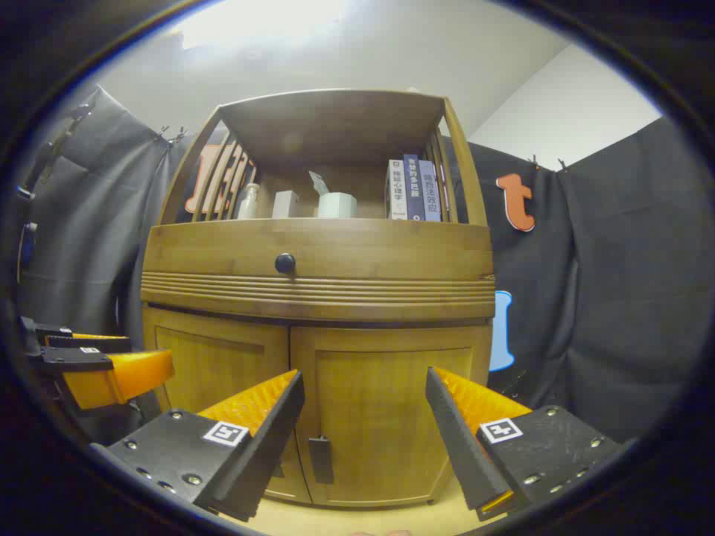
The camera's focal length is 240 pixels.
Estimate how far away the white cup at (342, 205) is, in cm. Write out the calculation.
True span ≈ 8.9 cm
Endpoints: (318, 205), (356, 205)
Span in the image = 356 - 318 = 38 px
Distance = focal length · true span / span in the image = 240 · 8.9 / 38 = 56.2 cm
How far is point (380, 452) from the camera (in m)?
0.253
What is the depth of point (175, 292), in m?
0.281
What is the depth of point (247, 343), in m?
0.279
